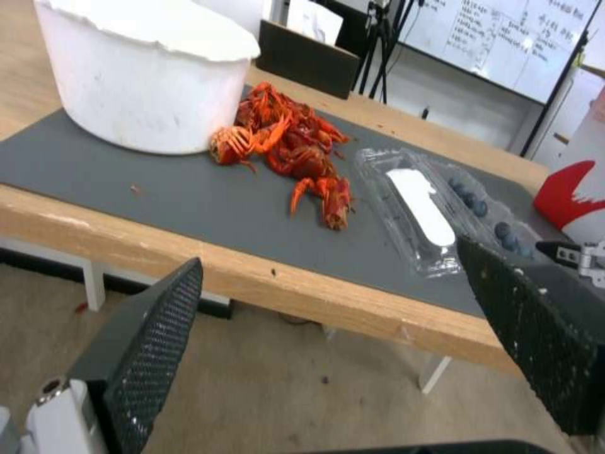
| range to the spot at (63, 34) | 26 cm. |
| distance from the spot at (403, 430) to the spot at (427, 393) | 21 cm. |
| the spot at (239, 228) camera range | 28 cm. |
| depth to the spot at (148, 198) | 27 cm. |
